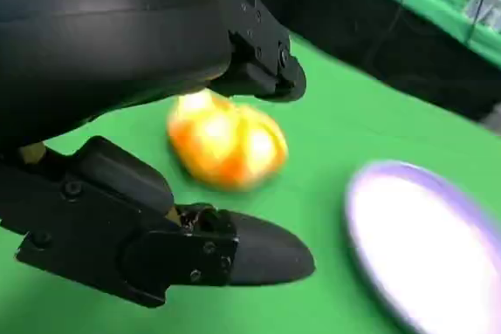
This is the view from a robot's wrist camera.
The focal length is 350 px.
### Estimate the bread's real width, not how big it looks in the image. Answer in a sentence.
The bread is approximately 0.11m in width.

